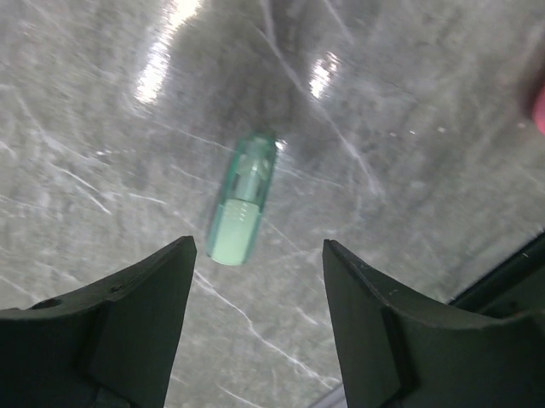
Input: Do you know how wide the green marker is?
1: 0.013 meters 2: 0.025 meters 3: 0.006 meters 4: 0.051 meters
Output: 2
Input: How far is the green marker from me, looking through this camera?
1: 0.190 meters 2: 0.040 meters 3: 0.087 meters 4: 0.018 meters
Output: 1
